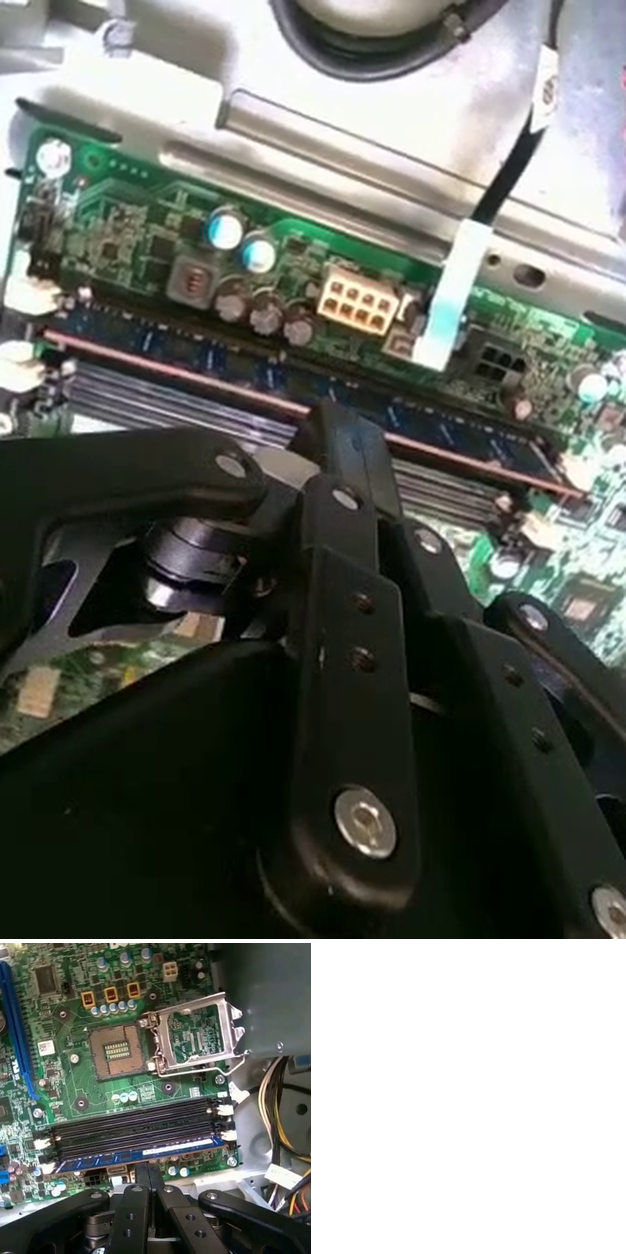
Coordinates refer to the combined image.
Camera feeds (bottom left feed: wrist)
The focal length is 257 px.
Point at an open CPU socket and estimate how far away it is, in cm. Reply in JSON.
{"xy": [116, 1051], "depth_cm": 21.2}
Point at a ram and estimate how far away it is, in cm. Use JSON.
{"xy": [141, 1155], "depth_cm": 19.6}
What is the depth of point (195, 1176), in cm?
23.4
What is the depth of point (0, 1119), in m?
0.222
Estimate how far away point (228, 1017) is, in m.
0.184
